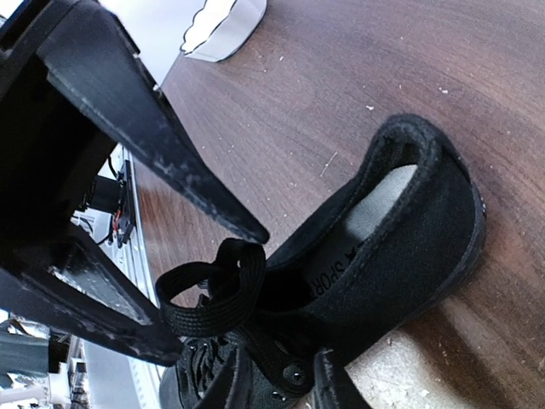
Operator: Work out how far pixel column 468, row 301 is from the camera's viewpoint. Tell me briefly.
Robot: The depth of pixel column 468, row 301 is 10.2 cm.
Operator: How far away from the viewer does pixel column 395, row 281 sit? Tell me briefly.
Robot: The camera is separated from pixel column 395, row 281 by 8.3 cm.
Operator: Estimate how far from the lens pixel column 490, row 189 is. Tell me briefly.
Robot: The camera is separated from pixel column 490, row 189 by 10.6 cm.
